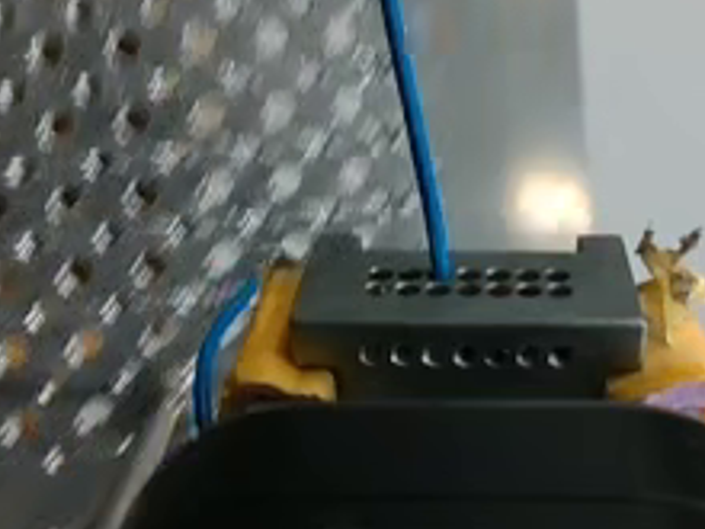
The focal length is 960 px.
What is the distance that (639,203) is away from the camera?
325 mm

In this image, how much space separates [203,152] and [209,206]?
0.054 feet

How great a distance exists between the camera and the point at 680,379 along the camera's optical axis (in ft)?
0.37

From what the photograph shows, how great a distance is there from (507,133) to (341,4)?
0.07m

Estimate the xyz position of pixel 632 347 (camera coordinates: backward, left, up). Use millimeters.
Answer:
(-115, -34, -10)

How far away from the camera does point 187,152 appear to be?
11.80 inches

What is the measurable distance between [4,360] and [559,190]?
0.18 metres

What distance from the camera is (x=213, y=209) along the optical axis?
0.991 feet

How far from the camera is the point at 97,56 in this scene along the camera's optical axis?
29.3 cm

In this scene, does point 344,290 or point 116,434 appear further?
point 116,434

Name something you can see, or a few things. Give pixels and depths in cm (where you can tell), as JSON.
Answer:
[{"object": "blue cable", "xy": [402, 56]}, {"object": "connector", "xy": [463, 315], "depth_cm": 11.8}]

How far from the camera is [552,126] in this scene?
0.31m

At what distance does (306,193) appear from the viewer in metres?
0.30

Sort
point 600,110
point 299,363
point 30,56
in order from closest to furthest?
1. point 299,363
2. point 30,56
3. point 600,110

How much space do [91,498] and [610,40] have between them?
8.70 inches

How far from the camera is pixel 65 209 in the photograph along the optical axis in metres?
0.30

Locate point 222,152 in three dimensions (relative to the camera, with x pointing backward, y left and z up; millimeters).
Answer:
(-300, 39, 34)

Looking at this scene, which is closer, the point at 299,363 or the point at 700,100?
the point at 299,363
